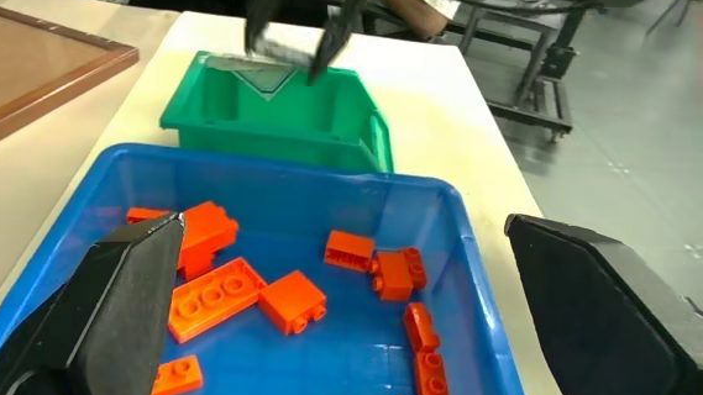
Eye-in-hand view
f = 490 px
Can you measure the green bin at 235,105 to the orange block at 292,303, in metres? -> Around 0.209 metres
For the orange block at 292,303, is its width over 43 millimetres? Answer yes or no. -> No
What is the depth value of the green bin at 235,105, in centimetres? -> Around 42.4 centimetres
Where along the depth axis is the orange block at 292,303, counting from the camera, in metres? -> Around 0.281 metres
